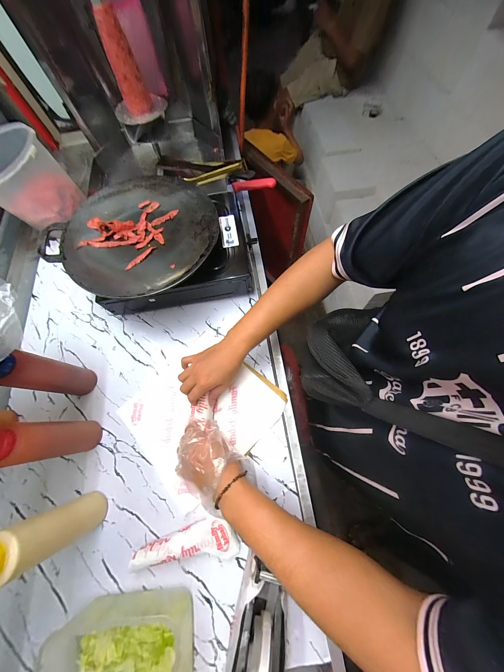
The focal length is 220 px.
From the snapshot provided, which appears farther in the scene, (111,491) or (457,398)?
(111,491)

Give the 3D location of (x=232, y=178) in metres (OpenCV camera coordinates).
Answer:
(-0.052, -0.422, 0.596)

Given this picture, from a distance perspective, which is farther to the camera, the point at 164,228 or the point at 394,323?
the point at 164,228

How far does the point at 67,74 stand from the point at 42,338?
2.470ft

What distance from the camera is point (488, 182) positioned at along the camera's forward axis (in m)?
0.19

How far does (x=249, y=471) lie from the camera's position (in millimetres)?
392

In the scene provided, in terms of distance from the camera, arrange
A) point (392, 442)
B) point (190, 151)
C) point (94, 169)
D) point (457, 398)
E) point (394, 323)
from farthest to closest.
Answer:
point (190, 151)
point (94, 169)
point (394, 323)
point (392, 442)
point (457, 398)

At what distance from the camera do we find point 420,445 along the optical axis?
0.709 feet

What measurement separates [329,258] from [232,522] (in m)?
0.42

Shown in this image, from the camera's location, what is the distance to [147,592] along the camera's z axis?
0.37 m

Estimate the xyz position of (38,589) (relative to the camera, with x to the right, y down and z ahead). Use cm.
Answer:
(-36.3, 43.2, 38.0)

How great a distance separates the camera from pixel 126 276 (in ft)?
1.48

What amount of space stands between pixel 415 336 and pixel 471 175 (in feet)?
0.51

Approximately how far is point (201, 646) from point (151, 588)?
0.11m

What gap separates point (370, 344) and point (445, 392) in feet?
0.44

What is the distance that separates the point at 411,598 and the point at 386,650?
0.176 ft

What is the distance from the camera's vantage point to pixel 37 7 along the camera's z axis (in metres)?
0.52

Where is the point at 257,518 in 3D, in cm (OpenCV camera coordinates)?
(0.7, 25.3, 30.9)

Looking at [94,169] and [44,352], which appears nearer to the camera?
[44,352]

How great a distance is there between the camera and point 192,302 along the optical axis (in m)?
0.56

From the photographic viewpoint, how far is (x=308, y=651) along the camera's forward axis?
0.34m

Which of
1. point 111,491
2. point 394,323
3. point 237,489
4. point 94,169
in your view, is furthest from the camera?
point 94,169

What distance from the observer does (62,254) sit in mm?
463
